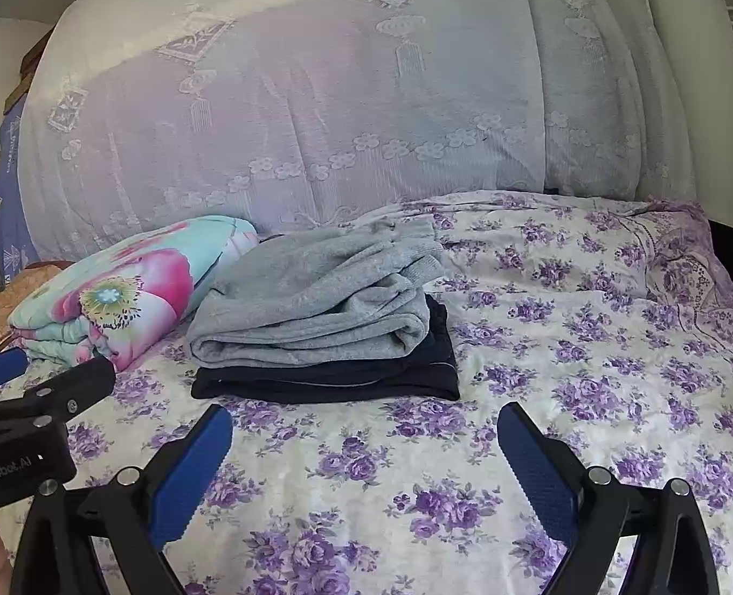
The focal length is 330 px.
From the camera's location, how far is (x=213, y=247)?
0.529m

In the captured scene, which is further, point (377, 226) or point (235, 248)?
point (235, 248)

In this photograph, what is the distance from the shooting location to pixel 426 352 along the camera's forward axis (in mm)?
301

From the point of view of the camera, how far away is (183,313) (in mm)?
438

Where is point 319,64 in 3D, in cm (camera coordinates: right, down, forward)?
(-9.3, -46.6, 54.0)

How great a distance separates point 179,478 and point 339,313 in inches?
8.33

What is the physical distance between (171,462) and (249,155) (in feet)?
2.170

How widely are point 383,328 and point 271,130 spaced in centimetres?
52.4

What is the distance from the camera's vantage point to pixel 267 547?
0.493ft

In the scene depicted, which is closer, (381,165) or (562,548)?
(562,548)

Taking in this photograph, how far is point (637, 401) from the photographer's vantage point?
0.753ft

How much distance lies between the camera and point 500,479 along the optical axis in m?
0.187

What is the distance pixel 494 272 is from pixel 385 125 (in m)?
0.333

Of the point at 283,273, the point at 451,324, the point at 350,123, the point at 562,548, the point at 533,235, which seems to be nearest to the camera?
the point at 562,548

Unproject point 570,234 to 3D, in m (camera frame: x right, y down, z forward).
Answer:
(0.343, -0.110, 0.477)

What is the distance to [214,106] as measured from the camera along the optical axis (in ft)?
1.875

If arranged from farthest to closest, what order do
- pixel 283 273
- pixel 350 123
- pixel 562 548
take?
pixel 350 123, pixel 283 273, pixel 562 548

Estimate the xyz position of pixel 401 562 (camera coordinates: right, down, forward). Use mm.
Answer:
(20, 144, 138)

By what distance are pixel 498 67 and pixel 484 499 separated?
657 millimetres

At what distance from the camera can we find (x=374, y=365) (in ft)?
0.961

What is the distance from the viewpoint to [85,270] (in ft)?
1.454

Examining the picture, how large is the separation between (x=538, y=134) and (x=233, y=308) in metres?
0.581

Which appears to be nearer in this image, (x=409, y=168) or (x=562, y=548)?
(x=562, y=548)
